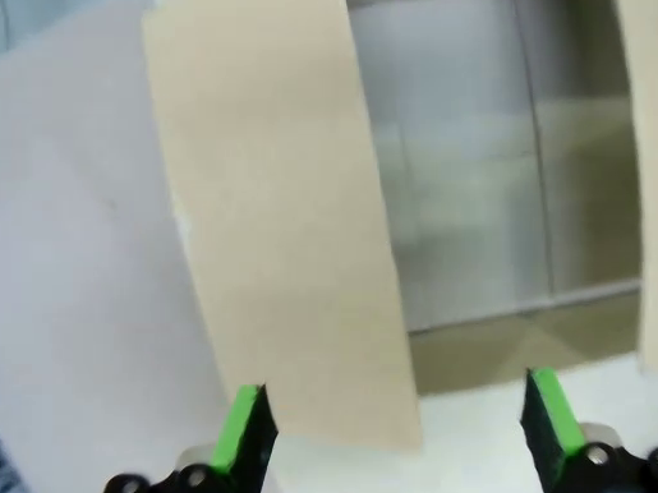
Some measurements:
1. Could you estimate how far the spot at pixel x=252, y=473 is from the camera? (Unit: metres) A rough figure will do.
The camera is 0.11 metres from the spot at pixel x=252, y=473.
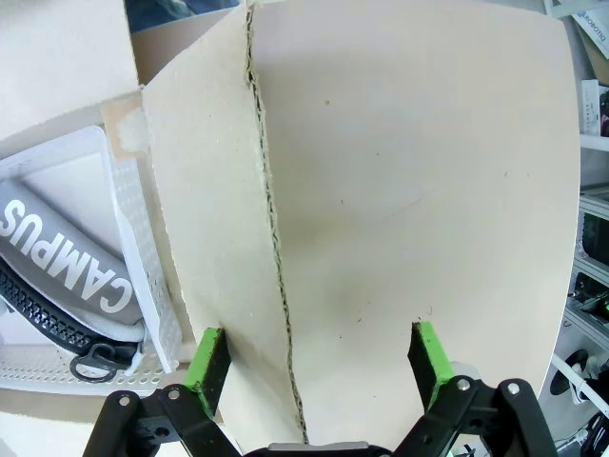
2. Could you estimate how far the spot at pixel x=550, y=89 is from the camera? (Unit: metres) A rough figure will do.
The camera is 0.24 metres from the spot at pixel x=550, y=89.
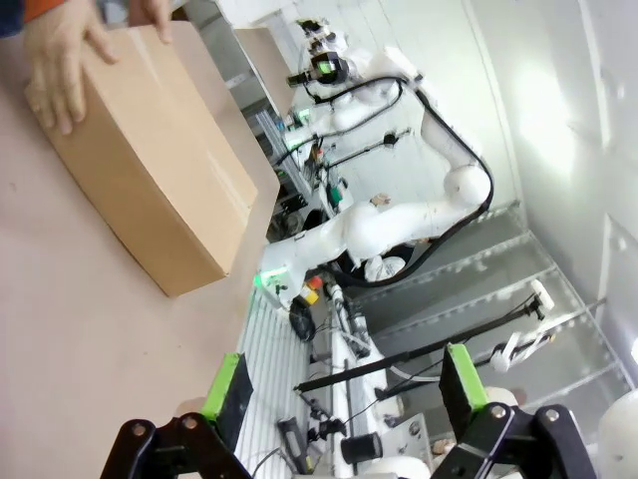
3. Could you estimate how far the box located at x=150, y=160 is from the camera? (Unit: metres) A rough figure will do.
The camera is 0.37 metres from the box located at x=150, y=160.
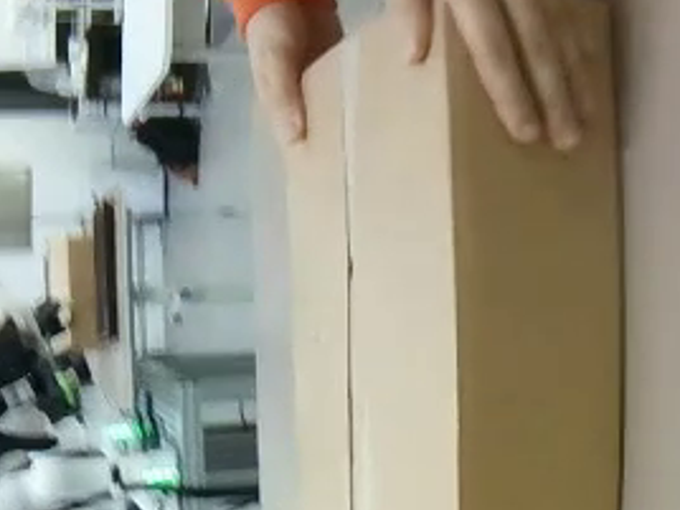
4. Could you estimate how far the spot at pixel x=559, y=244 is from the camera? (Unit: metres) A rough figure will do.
The camera is 0.48 metres from the spot at pixel x=559, y=244.
